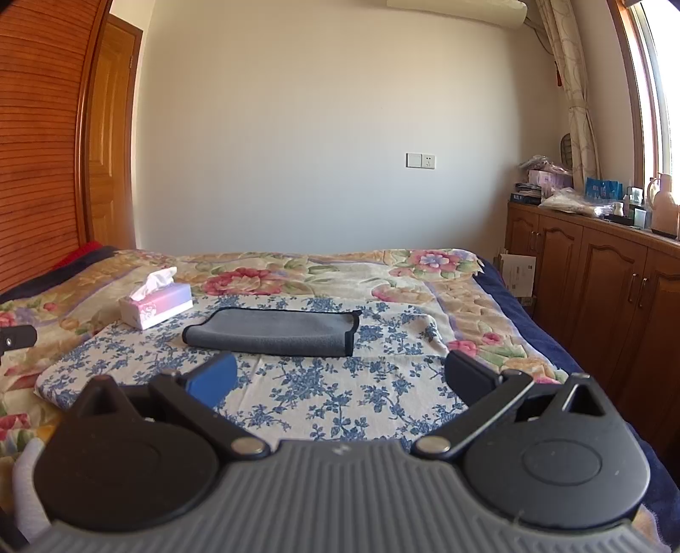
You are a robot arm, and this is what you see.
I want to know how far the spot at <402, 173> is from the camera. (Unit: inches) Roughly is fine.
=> 62 inches
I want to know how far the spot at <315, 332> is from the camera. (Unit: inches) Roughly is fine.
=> 19 inches
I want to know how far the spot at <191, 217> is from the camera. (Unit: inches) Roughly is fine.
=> 66 inches
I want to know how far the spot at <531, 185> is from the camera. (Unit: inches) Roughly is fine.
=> 53 inches
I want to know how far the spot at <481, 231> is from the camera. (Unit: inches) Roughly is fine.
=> 64 inches
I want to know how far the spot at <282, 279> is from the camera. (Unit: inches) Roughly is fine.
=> 34 inches
